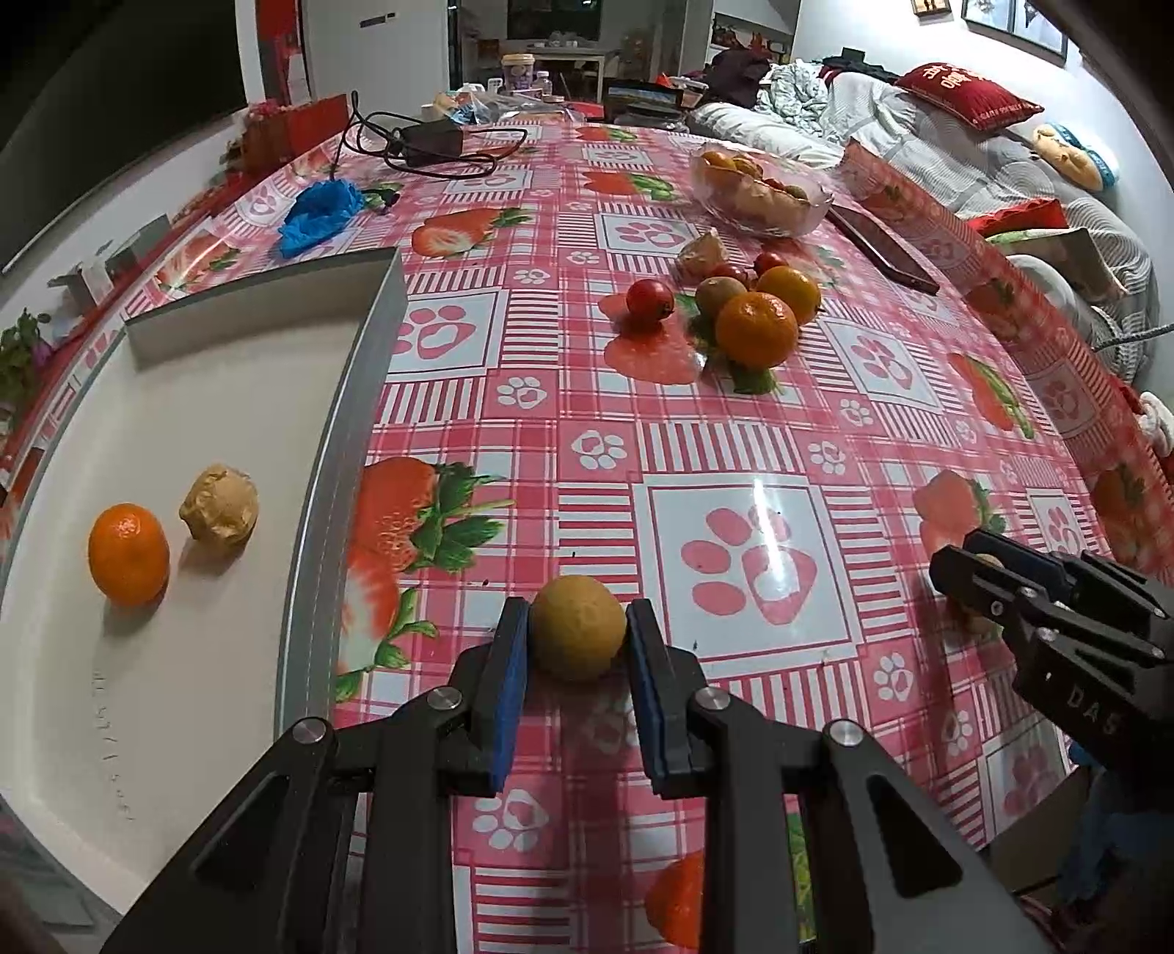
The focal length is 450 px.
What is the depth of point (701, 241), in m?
0.219
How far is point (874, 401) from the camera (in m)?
0.189
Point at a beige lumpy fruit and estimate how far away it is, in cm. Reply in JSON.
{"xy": [218, 508], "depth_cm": 11.1}
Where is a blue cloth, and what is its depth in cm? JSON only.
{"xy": [323, 207], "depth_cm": 27.1}
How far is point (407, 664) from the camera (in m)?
0.116
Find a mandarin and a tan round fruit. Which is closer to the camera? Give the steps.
Mandarin: pixel (756, 329), depth ~ 17.0 cm
Tan round fruit: pixel (577, 621), depth ~ 10.3 cm
Compare the depths: 10.3 < 17.0
Closer to the camera: tan round fruit
